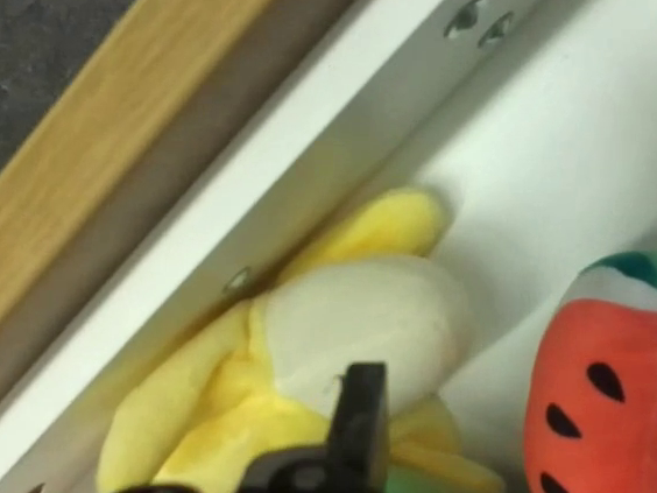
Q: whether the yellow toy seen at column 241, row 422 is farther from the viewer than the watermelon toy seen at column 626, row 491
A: Yes.
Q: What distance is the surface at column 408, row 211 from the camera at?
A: Depth: 25 centimetres.
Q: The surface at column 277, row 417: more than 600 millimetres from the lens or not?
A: No.
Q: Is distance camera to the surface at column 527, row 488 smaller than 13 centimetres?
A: No.
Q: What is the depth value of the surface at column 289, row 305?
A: Somewhere near 24 centimetres.
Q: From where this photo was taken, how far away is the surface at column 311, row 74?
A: 17 centimetres or so.
